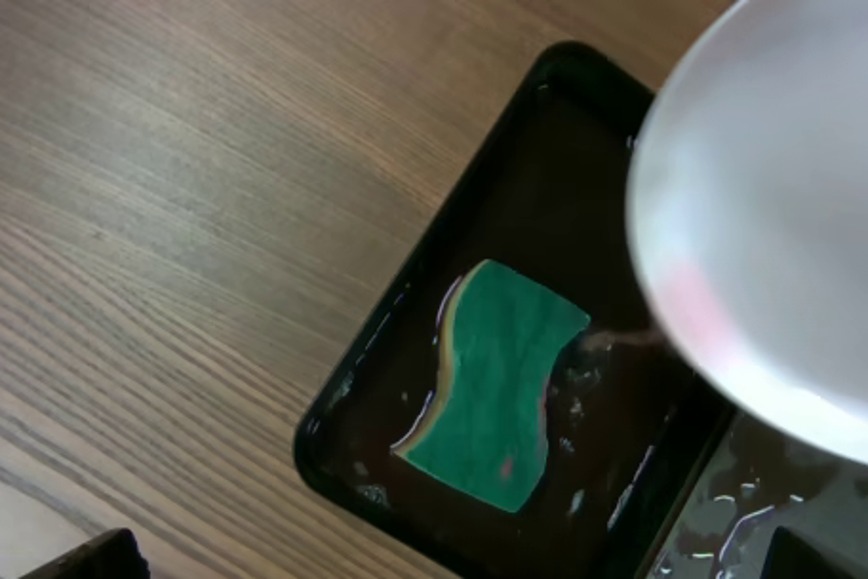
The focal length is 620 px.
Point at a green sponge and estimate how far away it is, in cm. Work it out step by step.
Location: (493, 383)
Edge pixels: (456, 490), (530, 280)
Size in the image = sqrt((530 - 456)**2 + (490 - 280)**2) = 223 px
Actual size ~ 11.9 cm
Distance from the camera = focal length * actual size / size in the image = 620 * 11.9 / 223 = 33.1 cm
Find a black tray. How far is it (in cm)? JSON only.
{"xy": [345, 408], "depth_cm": 33.1}
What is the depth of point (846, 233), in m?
0.220
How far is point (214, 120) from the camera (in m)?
0.329
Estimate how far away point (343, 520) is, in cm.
33.0
